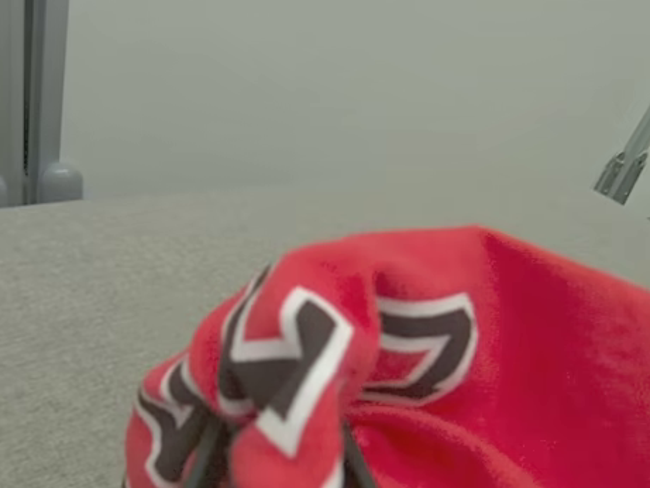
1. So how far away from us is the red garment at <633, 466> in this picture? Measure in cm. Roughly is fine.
11 cm.
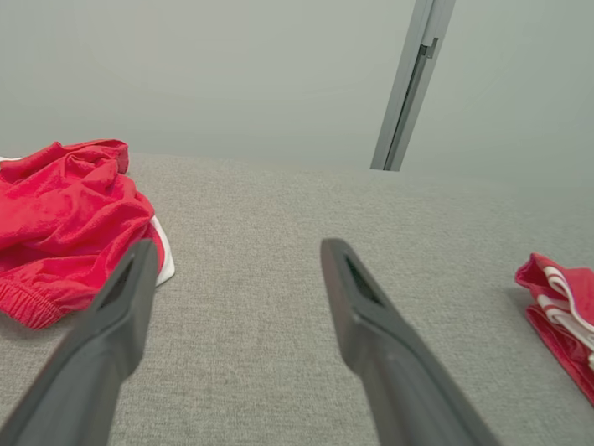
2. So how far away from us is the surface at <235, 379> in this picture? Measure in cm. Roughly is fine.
22 cm.
